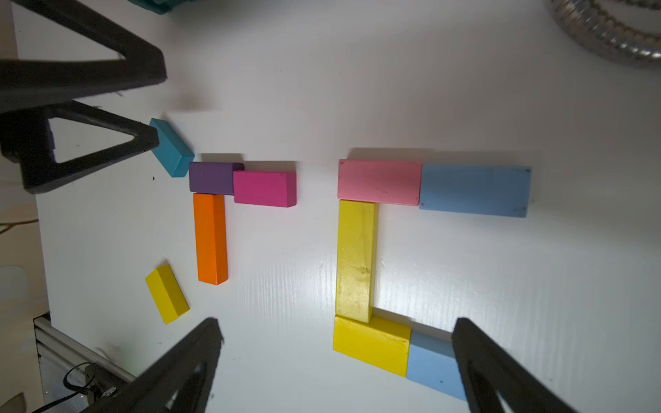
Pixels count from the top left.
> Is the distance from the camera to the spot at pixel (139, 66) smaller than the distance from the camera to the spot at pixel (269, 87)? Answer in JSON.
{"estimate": true}
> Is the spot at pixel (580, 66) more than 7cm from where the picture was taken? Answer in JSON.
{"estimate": true}
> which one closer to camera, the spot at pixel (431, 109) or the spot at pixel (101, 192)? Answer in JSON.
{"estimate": "spot at pixel (431, 109)"}
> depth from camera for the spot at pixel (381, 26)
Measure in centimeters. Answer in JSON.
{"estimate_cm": 16.7}
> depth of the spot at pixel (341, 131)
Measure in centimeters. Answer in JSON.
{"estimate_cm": 18.5}
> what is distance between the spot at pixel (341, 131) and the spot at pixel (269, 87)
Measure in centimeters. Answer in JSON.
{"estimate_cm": 7.9}
